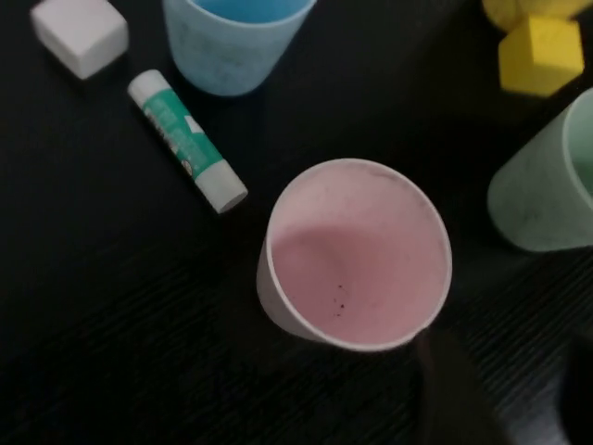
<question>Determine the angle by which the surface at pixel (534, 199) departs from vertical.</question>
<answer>10 degrees</answer>
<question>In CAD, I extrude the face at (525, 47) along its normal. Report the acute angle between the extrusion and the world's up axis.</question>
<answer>85 degrees</answer>
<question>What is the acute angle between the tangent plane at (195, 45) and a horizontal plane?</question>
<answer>82 degrees</answer>
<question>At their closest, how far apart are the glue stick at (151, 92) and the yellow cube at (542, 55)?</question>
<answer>20.1cm</answer>
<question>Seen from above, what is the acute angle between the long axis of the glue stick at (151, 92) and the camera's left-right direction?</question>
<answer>53 degrees</answer>
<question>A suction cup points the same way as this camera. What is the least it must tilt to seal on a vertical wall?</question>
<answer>67 degrees</answer>
